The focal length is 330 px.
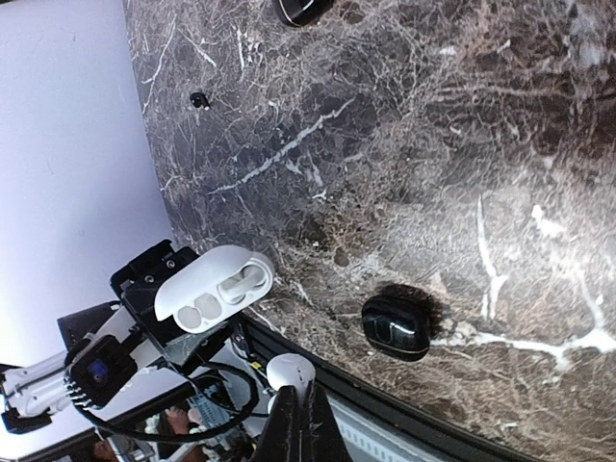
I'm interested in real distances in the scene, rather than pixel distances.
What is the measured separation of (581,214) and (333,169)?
6.30 inches

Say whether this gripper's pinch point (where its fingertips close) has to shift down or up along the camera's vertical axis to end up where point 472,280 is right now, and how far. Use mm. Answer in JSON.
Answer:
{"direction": "up", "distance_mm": 24}

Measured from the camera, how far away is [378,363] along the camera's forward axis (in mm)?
260

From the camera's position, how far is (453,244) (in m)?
0.171

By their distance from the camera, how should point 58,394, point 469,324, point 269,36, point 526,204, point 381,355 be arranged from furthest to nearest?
point 58,394 → point 381,355 → point 269,36 → point 469,324 → point 526,204

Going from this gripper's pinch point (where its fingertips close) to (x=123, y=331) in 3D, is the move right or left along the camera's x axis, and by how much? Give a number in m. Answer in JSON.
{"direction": "left", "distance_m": 0.135}

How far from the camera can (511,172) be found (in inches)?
5.19

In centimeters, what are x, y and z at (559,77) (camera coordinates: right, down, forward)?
(10.9, -6.4, 9.7)

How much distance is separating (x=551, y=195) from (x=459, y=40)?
8.4 centimetres

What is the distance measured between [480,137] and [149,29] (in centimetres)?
51.6

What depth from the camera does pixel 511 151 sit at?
0.128 metres

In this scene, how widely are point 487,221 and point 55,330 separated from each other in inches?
30.13

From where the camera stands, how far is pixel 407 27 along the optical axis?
0.472 ft

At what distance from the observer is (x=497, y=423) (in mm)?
175

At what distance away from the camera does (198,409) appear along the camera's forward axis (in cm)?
81.2

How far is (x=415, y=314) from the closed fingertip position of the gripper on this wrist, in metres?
0.124

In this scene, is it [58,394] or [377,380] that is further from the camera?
[58,394]

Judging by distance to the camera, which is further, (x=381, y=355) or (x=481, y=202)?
(x=381, y=355)

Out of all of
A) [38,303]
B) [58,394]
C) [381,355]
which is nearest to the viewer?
[381,355]

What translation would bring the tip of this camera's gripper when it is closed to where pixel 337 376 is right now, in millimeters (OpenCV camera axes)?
(40, 101, 230)

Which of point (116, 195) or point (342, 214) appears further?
point (116, 195)

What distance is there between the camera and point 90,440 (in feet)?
1.970

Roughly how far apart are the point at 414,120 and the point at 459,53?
0.046 meters

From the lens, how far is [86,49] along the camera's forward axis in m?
0.534

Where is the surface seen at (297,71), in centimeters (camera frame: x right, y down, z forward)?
(-0.1, -11.5, 21.9)

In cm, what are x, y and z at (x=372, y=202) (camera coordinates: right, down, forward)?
(4.8, -1.9, 21.0)

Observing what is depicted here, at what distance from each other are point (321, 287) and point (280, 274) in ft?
0.217
